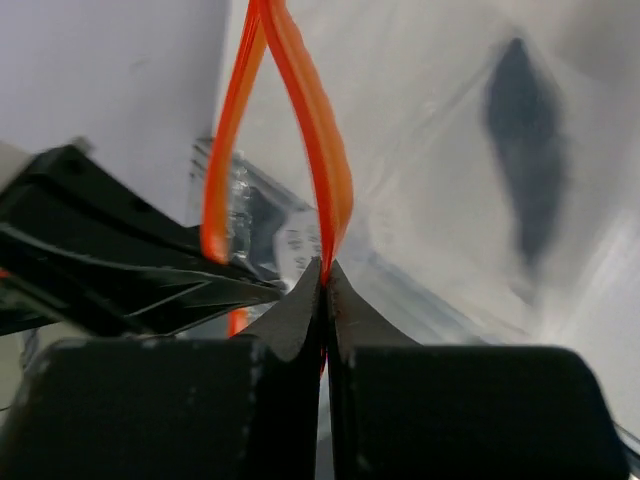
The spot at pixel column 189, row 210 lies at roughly 84 centimetres from the camera.
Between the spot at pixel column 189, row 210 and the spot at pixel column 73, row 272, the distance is 68 centimetres.
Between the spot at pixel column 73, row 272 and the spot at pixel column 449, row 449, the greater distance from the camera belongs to the spot at pixel column 73, row 272.
